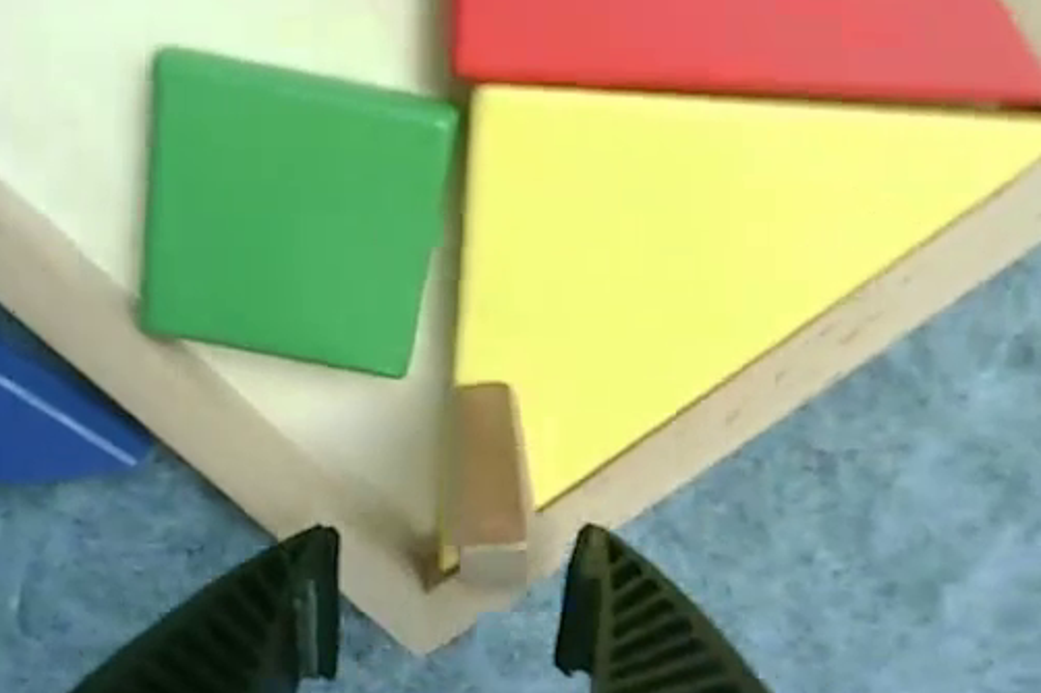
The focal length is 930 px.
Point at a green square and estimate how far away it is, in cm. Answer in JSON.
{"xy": [297, 202], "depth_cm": 11.1}
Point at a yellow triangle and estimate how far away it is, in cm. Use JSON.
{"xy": [656, 239], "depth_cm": 11.2}
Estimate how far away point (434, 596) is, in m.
0.138
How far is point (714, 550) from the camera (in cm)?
14.3
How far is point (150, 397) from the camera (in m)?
0.125
